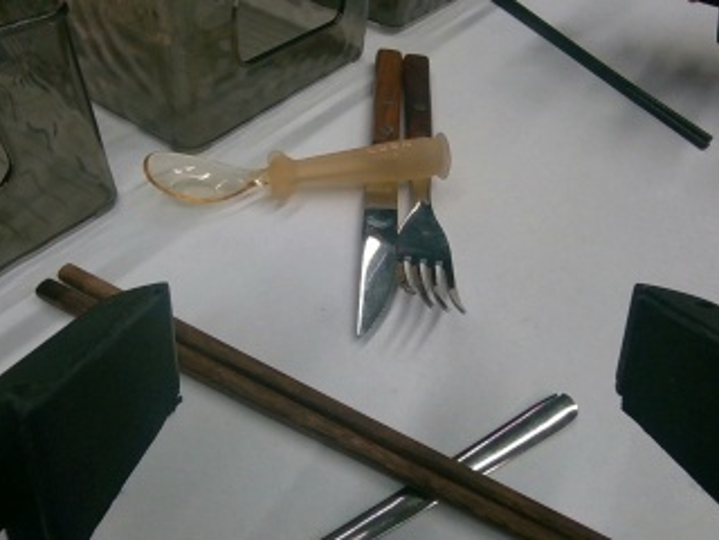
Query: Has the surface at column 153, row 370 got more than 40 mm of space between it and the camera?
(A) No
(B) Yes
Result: B
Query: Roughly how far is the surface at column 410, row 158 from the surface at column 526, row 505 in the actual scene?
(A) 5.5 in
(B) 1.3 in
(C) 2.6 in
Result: A
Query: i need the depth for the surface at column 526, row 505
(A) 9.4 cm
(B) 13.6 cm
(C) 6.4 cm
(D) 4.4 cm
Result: B
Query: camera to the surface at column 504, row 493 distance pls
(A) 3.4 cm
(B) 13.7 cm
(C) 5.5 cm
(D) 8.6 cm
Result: B
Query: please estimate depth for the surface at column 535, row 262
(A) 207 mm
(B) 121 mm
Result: A
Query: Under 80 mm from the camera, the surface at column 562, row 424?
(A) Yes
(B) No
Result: B
